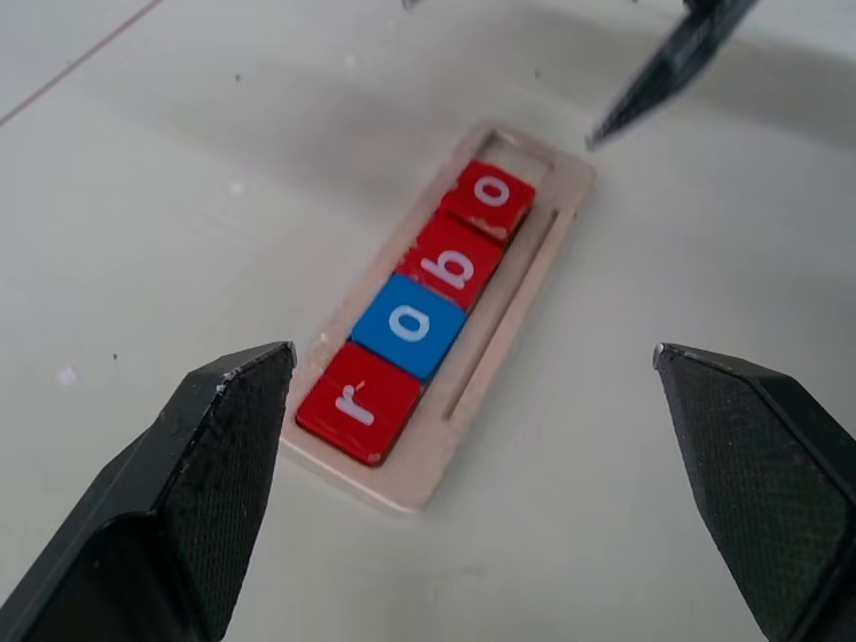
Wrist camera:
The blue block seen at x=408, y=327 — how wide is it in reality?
3 centimeters
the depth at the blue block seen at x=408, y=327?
18 centimeters
